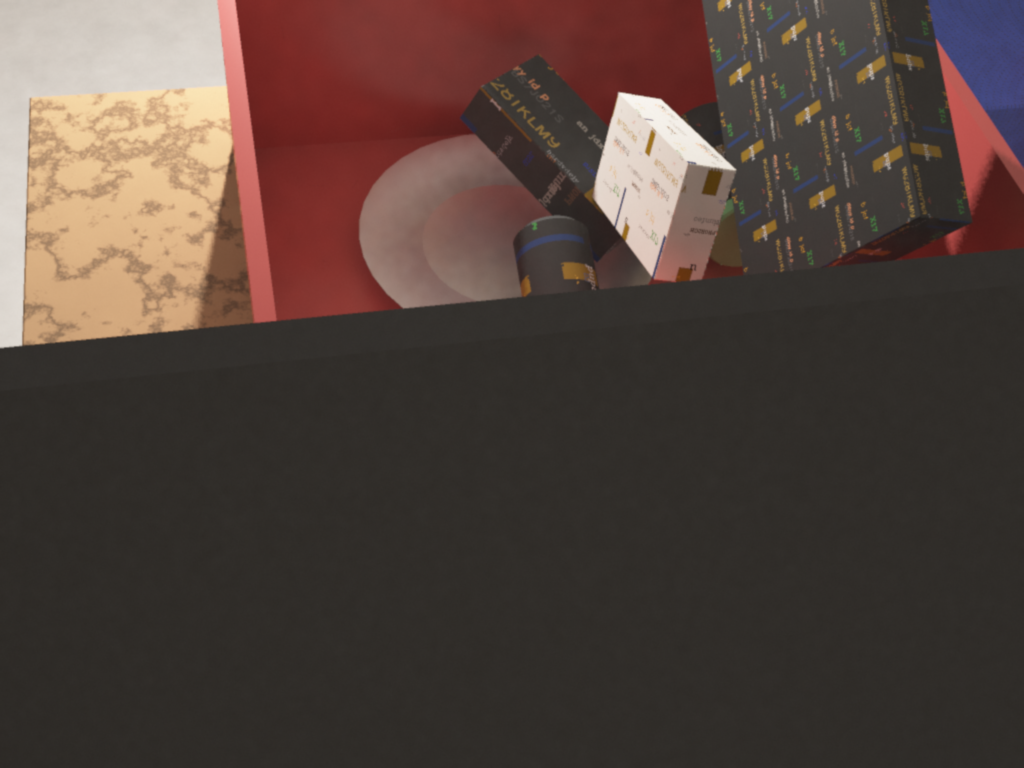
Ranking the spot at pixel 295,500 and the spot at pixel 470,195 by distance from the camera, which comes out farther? the spot at pixel 470,195
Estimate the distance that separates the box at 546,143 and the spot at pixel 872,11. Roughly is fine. 28 cm
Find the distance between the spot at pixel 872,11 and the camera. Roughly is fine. 88 cm
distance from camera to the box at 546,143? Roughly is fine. 103 cm
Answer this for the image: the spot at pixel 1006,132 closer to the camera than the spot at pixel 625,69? no
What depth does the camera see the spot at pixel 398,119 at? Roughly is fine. 115 cm
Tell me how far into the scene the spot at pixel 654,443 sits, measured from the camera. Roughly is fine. 55 cm
